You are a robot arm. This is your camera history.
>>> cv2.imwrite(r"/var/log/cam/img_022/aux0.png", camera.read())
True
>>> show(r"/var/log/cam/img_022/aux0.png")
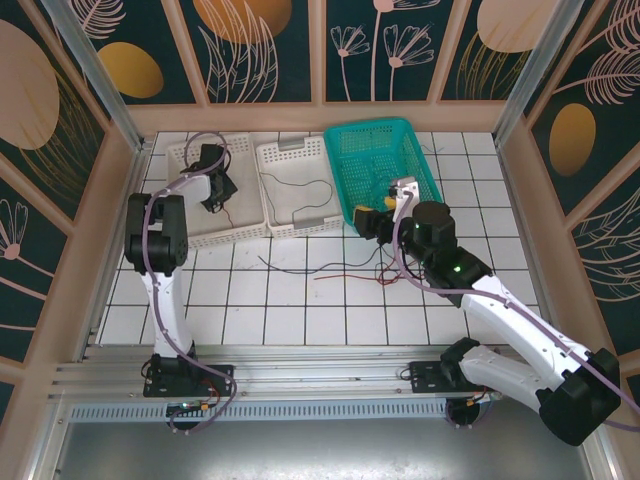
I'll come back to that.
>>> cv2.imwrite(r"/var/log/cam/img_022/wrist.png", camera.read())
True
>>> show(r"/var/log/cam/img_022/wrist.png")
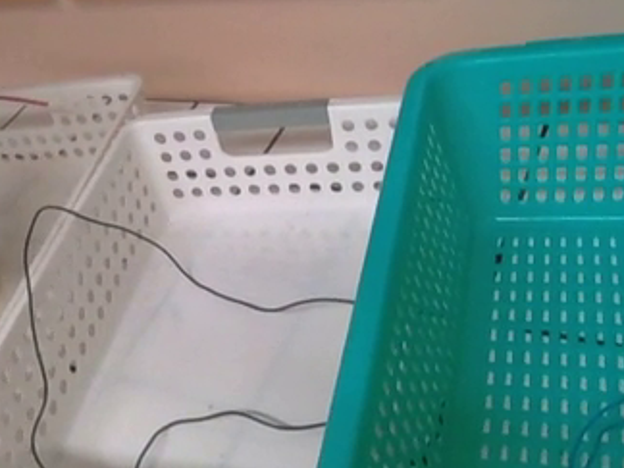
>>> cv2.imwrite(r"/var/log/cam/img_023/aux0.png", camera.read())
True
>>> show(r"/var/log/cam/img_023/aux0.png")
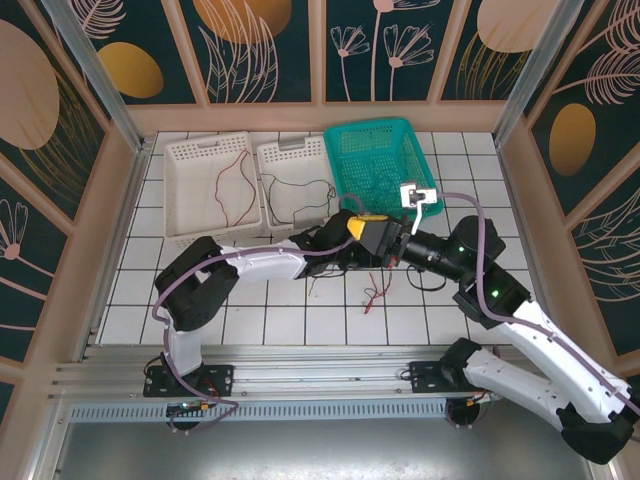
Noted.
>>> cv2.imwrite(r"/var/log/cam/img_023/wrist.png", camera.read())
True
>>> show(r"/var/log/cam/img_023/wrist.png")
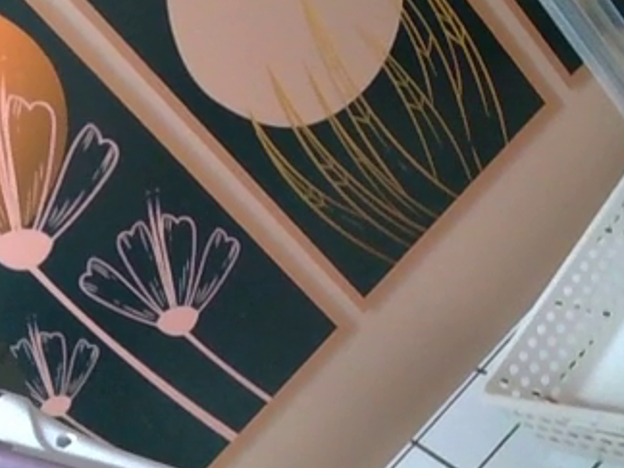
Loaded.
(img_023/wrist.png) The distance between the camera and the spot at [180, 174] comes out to 758 millimetres.
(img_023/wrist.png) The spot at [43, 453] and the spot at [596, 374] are 538 millimetres apart.
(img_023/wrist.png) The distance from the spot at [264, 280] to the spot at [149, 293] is 123 millimetres.
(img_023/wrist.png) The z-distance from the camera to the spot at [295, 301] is 810 millimetres.
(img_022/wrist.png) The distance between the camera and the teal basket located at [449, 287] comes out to 424 millimetres.
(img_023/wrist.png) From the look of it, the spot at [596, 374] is 674 millimetres from the camera.
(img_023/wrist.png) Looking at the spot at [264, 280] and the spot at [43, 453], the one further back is the spot at [264, 280].
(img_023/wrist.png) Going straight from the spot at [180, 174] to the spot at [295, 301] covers 181 millimetres.
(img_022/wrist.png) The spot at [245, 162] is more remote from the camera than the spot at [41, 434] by 117 millimetres.
